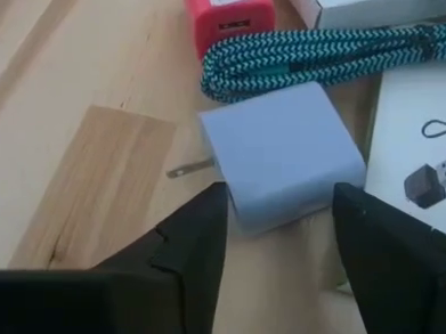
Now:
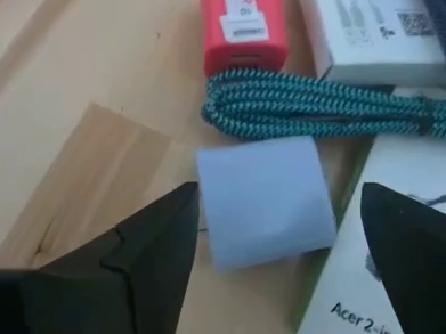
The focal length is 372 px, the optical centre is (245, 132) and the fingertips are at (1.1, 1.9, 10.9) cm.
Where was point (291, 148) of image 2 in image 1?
[299, 94]
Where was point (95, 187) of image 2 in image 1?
[105, 184]
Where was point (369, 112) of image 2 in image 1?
[368, 46]
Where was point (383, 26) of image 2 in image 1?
out of view
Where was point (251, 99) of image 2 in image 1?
[248, 59]
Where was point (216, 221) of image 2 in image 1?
[236, 180]
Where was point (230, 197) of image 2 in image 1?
[247, 152]
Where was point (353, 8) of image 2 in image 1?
out of view
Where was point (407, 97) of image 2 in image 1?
[403, 27]
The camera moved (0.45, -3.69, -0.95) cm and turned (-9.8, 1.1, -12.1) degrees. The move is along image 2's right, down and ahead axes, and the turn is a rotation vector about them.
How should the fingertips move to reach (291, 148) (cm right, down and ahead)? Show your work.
Match in image 1: (299, 94)
Lens distortion: small
Without the rotation = (299, 94) rotated by (9.8, -1.1, 12.1) degrees = (307, 41)
Shift in y = 41 - 148 = -107 px
Pixels from centre = 41 - 132 = -91 px
Depth = (focal length · move down - pixels from centre · move ahead) / shift = (372 · (-3.69) - (-91) · (-0.95)) / (-107) = (-1372.68 - 86.45) / (-107) = -1459.13 / (-107) = 13.6 cm
Right of the camera = (x - centre x) · depth / focal length = (291 - 245) · 13.6 / 372 = 1.7 cm
Down from the camera = (y - centre y) · depth / focal length = (148 - 132) · 13.6 / 372 = 0.6 cm
From the fingertips = (right, down, depth) - fingertips = (1.7, 0.6, 13.6) - (1.1, 1.9, 10.9) = (0.6, -1.3, 2.7) cm
Is that point where the fingertips would close? no
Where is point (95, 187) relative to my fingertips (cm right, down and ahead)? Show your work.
Match in image 1: (105, 184)
Lens distortion: small
Without the rotation = (105, 184) rotated by (9.8, -1.1, 12.1) degrees = (96, 89)
Shift in y = 89 - 187 = -98 px
Pixels from centre = 89 - 132 = -43 px
Depth = (focal length · move down - pixels from centre · move ahead) / shift = (372 · (-3.69) - (-43) · (-0.95)) / (-98) = (-1372.68 - 40.85) / (-98) = -1413.53 / (-98) = 14.4 cm
Right of the camera = (x - centre x) · depth / focal length = (95 - 245) · 14.4 / 372 = -5.8 cm
Down from the camera = (y - centre y) · depth / focal length = (187 - 132) · 14.4 / 372 = 2.1 cm
From the fingertips = (right, down, depth) - fingertips = (-5.8, 2.1, 14.4) - (1.1, 1.9, 10.9) = (-6.9, 0.2, 3.5) cm
Is that point where the fingertips would close? no
